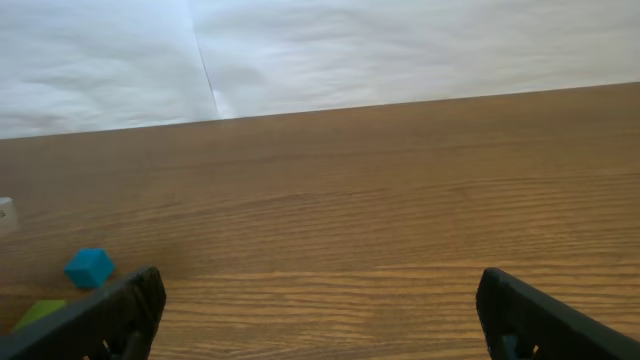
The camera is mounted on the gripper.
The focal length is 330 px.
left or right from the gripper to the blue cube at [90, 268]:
left
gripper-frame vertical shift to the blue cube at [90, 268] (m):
down: 0.147
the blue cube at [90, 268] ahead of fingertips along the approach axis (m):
0.159
